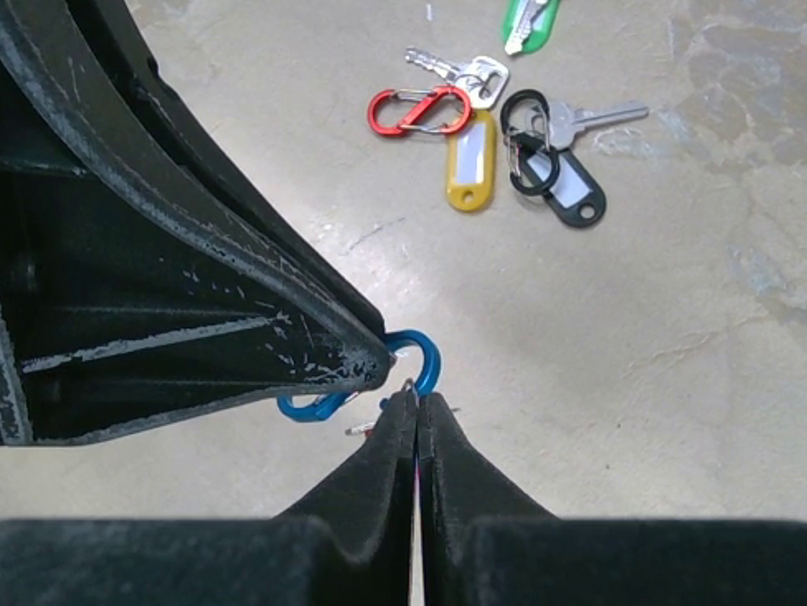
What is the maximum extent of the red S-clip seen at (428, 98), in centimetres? 5.0 cm
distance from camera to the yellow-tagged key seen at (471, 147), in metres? 0.297 m
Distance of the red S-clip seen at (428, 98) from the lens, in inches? 11.9 in
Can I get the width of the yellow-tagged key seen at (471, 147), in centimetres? 2.2 cm
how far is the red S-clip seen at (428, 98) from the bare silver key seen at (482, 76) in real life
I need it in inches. 1.1 in
